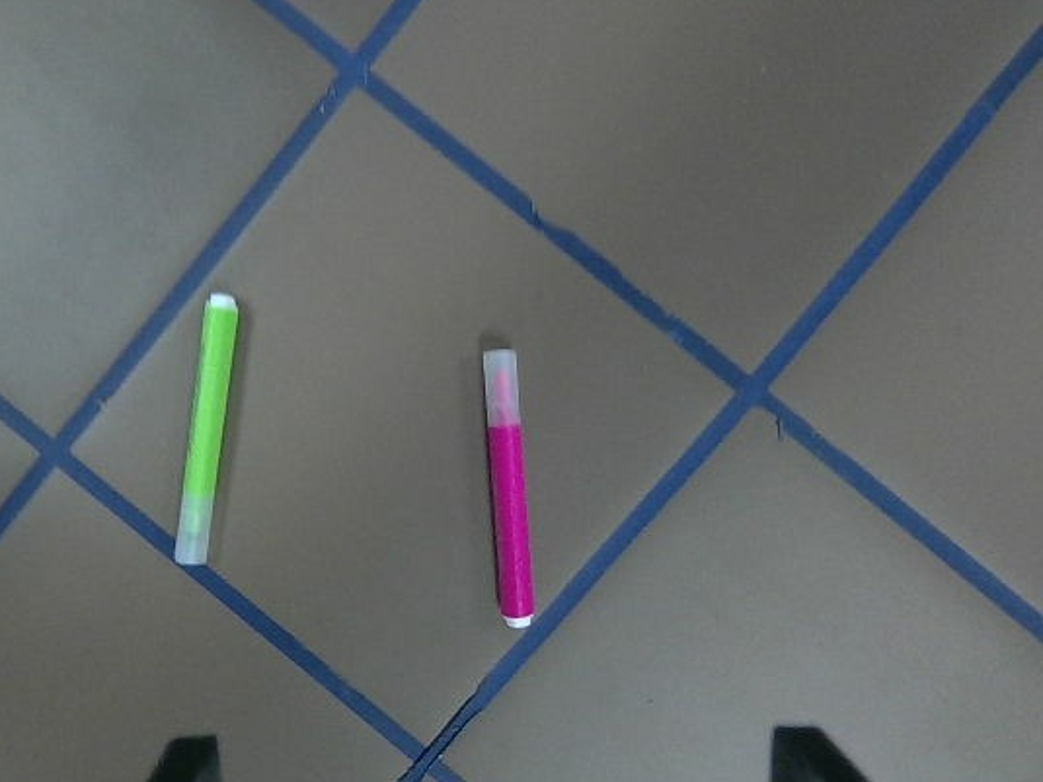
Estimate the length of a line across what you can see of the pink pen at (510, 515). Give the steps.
Actual span ≈ 13.0 cm
Endpoints: (500, 349), (517, 626)
Apparent span = √((517 − 500)² + (626 − 349)²) = 278 px
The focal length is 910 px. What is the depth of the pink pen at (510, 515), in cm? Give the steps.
Distance from the camera = focal length × actual span / apparent span = 910 × 13.0 / 278 = 42.6 cm
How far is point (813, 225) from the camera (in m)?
0.41
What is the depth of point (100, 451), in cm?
45.0
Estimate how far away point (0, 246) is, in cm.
44.6
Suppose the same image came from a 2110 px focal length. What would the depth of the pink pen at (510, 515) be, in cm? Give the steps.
Distance from the camera = focal length × actual span / apparent span = 2110 × 13.0 / 278 = 98.7 cm
